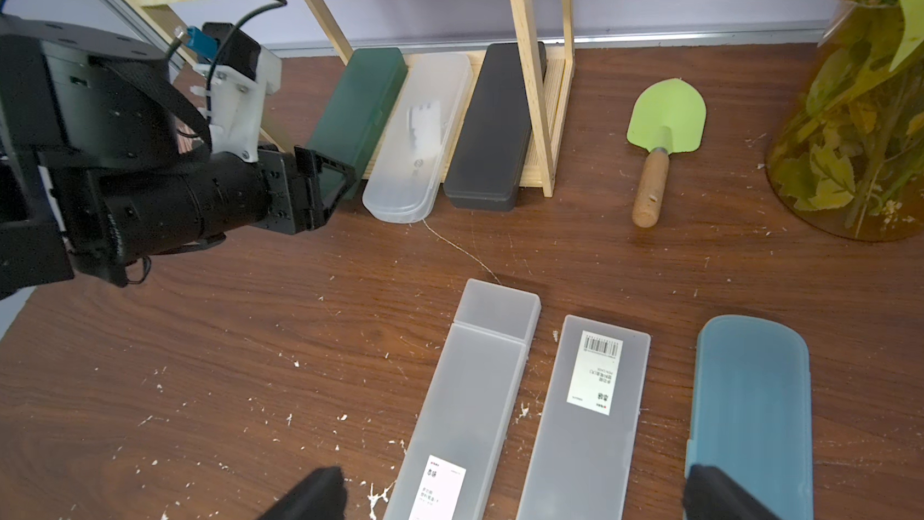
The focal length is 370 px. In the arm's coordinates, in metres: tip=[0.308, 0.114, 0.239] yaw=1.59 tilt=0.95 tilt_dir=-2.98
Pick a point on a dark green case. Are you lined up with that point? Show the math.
Dark green case: at (350, 129)
Where the gripper would land if lowered vertically: (558, 486)
Offset right in the image ≈ -0.220 m
Offset up in the image ≈ 0.351 m
Image right, in the arm's axes = (cos(yaw), sin(yaw)) = (cos(1.59), sin(1.59)) = (-0.019, 1.000)
Image up, in the arm's axes = (-sin(yaw), cos(yaw)) = (-1.000, -0.019)
Move = offset right × image right + offset up × image up = -0.220 × (-0.019, 1.000) + 0.351 × (-1.000, -0.019) = (-0.347, -0.227) m
Target = tip + move = (0.308, 0.114) + (-0.347, -0.227) = (-0.039, -0.113) m
Distance to move = √((-0.347)² + (-0.227)²) = 0.415 m
Lined up (within 0.02 m)? 0.415 ≥ 0.02, so no
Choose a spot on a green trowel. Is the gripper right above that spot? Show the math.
Green trowel: at (667, 119)
Where the gripper would land if lowered vertically: (558, 486)
Offset right in the image ≈ 0.137 m
Offset up in the image ≈ 0.324 m
Image right, in the arm's axes = (cos(yaw), sin(yaw)) = (cos(1.59), sin(1.59)) = (-0.019, 1.000)
Image up, in the arm's axes = (-sin(yaw), cos(yaw)) = (-1.000, -0.019)
Move = offset right × image right + offset up × image up = 0.137 × (-0.019, 1.000) + 0.324 × (-1.000, -0.019) = (-0.327, 0.131) m
Target = tip + move = (0.308, 0.114) + (-0.327, 0.131) = (-0.019, 0.245) m
Distance to move = √((-0.327)² + 0.131²) = 0.352 m
Lined up (within 0.02 m)? 0.352 ≥ 0.02, so no
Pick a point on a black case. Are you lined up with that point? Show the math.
Black case: at (481, 183)
Where the gripper would land if lowered vertically: (558, 486)
Offset right in the image ≈ -0.057 m
Offset up in the image ≈ 0.249 m
Image right, in the arm's axes = (cos(yaw), sin(yaw)) = (cos(1.59), sin(1.59)) = (-0.019, 1.000)
Image up, in the arm's axes = (-sin(yaw), cos(yaw)) = (-1.000, -0.019)
Move = offset right × image right + offset up × image up = -0.057 × (-0.019, 1.000) + 0.249 × (-1.000, -0.019) = (-0.248, -0.062) m
Target = tip + move = (0.308, 0.114) + (-0.248, -0.062) = (0.060, 0.052) m
Distance to move = √((-0.248)² + (-0.062)²) = 0.256 m
Lined up (within 0.02 m)? 0.256 ≥ 0.02, so no
